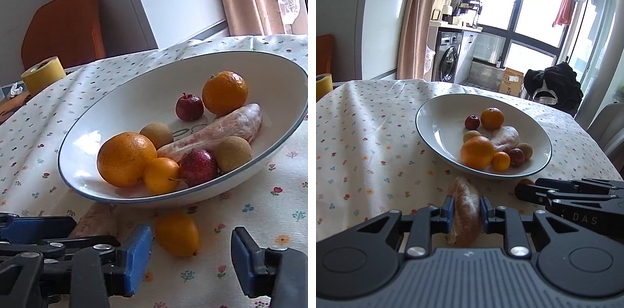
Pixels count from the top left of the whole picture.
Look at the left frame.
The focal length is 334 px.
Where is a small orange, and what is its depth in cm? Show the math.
Position in the image: (177, 232)
Endpoints: (173, 211), (180, 258)
Size in the image = sqrt((180 - 173)^2 + (258 - 211)^2) = 48 px
Physical size ≈ 2.7 cm
Depth = focal length * physical size / size in the image = 334 * 2.7 / 48 = 18.8 cm
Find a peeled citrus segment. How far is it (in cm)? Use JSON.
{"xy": [95, 220], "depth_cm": 21.3}
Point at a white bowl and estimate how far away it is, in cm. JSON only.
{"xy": [73, 143], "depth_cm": 27.3}
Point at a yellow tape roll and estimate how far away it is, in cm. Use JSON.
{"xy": [44, 77], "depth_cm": 54.8}
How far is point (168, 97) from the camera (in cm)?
33.1
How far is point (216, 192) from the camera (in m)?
0.192
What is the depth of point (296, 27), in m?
1.418
